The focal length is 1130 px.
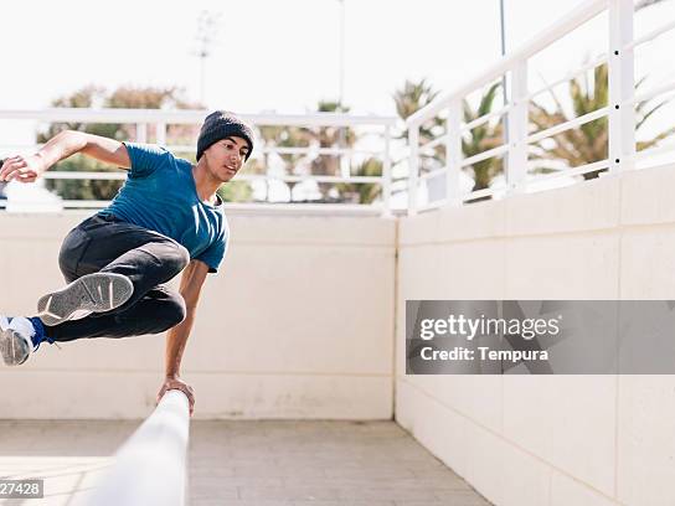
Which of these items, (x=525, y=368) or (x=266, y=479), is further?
(x=266, y=479)

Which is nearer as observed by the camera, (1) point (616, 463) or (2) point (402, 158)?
(1) point (616, 463)

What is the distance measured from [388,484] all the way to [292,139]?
34.6m

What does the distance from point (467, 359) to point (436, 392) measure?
3.41 feet

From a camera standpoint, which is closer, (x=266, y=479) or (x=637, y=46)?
(x=637, y=46)

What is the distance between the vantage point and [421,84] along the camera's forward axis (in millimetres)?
41313

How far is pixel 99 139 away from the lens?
174 inches

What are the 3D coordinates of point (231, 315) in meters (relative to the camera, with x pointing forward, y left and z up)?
(10.74, 1.00, -0.59)

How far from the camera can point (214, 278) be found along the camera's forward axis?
420 inches

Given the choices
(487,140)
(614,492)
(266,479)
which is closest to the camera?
(614,492)

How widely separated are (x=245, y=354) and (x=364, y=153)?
226cm

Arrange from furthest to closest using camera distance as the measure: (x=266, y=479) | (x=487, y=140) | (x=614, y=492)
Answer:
(x=487, y=140) > (x=266, y=479) > (x=614, y=492)

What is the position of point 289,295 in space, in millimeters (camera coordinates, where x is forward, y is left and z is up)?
(10789, 454, -407)

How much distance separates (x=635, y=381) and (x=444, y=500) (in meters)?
2.64

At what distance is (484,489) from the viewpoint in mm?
7367

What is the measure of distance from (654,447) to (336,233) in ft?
21.0

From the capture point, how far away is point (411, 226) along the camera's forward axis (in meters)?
10.3

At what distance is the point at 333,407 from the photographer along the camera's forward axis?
1079cm

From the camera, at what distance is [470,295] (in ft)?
26.1

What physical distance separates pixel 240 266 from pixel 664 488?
6.65 m

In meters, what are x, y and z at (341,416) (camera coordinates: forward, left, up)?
(10.80, -0.04, -1.55)

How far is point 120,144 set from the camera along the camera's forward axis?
4.64 meters

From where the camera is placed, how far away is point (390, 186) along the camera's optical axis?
36.5 ft
